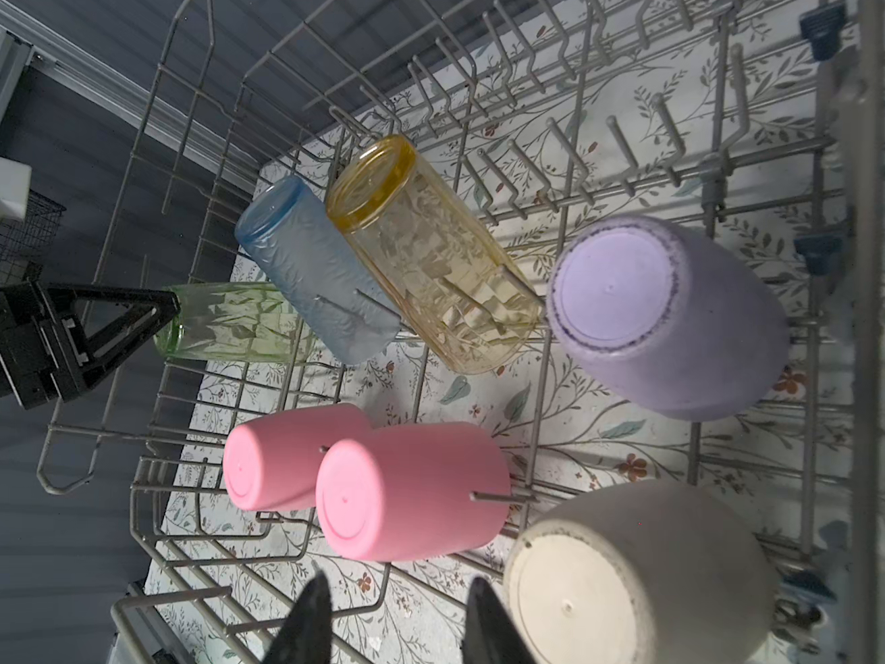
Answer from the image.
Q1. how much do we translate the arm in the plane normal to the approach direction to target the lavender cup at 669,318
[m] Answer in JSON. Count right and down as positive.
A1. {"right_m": 0.090, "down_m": -0.027}

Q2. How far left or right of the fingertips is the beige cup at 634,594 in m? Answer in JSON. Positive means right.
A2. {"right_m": 0.070}

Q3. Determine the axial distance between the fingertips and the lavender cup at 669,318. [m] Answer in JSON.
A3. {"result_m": 0.079}

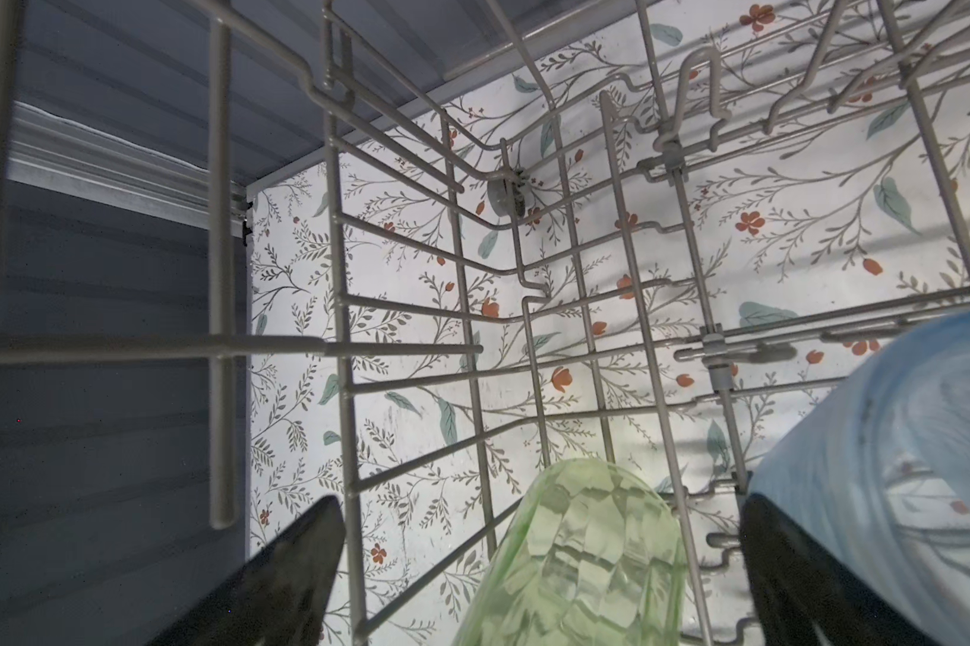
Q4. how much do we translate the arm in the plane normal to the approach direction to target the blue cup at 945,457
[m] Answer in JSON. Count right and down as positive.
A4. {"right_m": 0.068, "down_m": -0.034}

